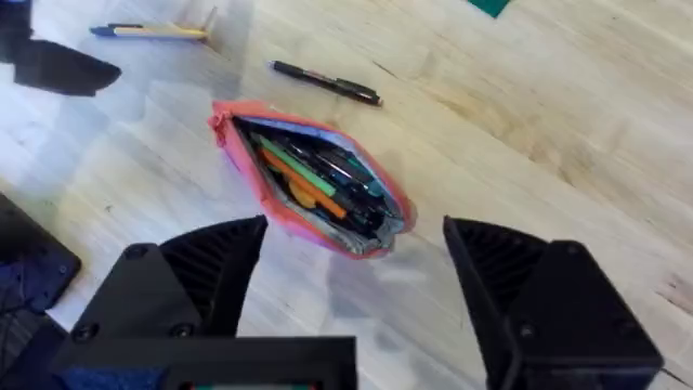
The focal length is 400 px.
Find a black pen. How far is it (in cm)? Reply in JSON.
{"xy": [348, 88], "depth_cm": 43.8}
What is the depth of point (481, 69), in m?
0.431
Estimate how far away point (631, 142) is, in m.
0.404
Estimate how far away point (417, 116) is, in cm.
43.3
